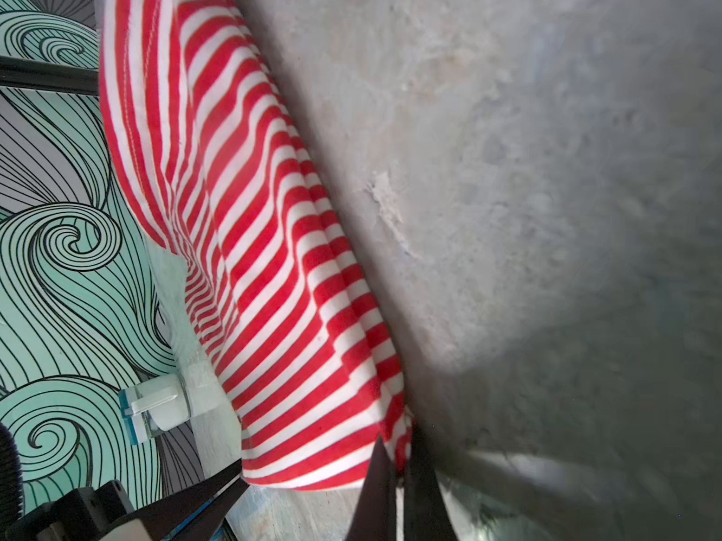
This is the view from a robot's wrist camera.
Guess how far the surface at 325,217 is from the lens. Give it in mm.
It's about 101 mm away.

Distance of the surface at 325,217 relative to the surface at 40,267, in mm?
698 mm or so.

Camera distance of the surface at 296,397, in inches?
Somewhere near 5.1 in.

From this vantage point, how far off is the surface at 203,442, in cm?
About 53.2 cm.

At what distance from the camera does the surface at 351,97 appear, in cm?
It's about 8.7 cm away.

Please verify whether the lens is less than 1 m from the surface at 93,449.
Yes.

